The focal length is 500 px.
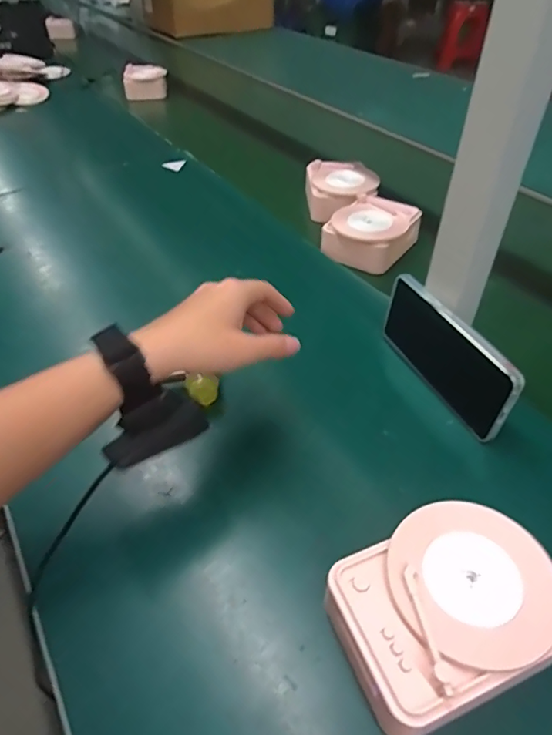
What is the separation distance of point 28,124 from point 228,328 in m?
1.175

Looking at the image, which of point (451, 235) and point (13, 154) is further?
point (13, 154)

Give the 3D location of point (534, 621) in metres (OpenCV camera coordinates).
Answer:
(0.152, 0.149, 0.294)

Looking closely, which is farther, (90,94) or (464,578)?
(90,94)

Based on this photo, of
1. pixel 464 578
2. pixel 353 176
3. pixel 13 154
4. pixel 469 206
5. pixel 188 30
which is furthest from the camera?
pixel 188 30

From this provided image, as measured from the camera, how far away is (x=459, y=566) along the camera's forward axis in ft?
1.043

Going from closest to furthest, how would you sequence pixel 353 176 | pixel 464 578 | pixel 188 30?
pixel 464 578, pixel 353 176, pixel 188 30

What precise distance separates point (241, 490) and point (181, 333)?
0.665 feet

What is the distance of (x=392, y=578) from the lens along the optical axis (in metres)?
0.309

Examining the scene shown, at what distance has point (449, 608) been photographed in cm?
30.3

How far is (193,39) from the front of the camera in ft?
5.727

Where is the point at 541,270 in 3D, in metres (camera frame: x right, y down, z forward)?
(0.458, -0.167, 0.864)

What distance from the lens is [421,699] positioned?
0.269 metres

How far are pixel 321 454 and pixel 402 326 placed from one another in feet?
0.802

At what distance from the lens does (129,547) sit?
0.453 m

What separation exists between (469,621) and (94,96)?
1.448 meters

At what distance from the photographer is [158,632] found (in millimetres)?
452

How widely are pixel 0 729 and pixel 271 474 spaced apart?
2.117ft

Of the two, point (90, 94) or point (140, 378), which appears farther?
point (90, 94)

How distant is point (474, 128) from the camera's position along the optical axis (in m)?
0.372

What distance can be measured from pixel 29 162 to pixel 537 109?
1.323 meters

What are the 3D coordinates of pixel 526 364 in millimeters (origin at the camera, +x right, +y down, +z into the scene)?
(449, -5, 896)

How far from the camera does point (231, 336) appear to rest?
372 mm
